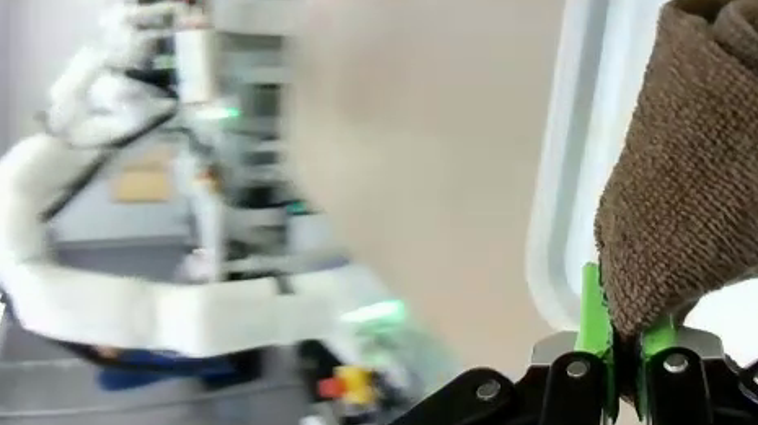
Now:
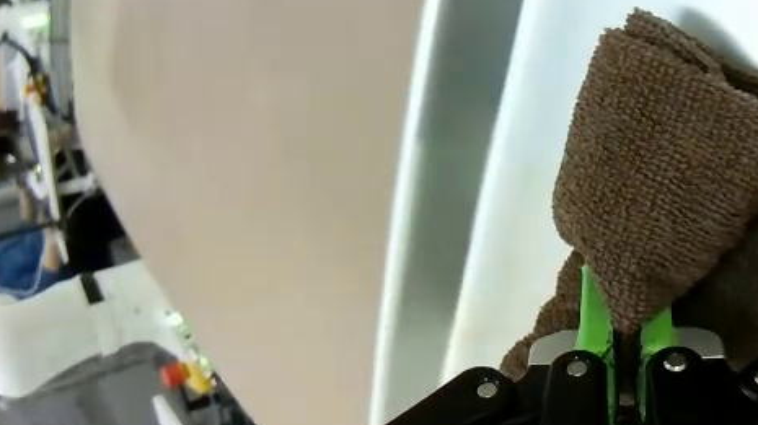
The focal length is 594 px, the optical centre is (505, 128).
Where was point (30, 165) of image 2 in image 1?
[188, 248]
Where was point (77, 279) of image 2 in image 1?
[267, 278]
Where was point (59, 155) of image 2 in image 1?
[224, 238]
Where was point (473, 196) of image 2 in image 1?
[610, 41]
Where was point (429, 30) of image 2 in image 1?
out of view
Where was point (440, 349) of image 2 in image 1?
[593, 145]
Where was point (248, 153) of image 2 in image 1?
[470, 87]
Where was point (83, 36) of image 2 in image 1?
[304, 79]
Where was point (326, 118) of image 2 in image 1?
[528, 38]
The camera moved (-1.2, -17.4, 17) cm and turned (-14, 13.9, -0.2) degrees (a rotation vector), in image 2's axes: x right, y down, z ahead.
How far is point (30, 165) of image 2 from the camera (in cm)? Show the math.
Match in image 1: (188, 248)
Lens distortion: too large to triangulate
Estimated depth ≈ 202.1 cm
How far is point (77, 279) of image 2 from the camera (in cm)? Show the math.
Match in image 1: (267, 278)
Lens distortion: too large to triangulate
Estimated depth ≈ 65.2 cm
